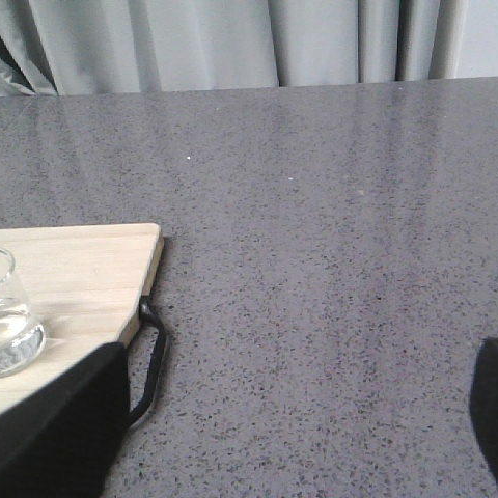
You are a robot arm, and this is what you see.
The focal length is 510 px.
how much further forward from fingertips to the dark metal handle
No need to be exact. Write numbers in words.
Two hundred two millimetres
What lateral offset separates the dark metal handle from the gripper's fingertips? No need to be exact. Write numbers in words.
Left by one hundred four millimetres
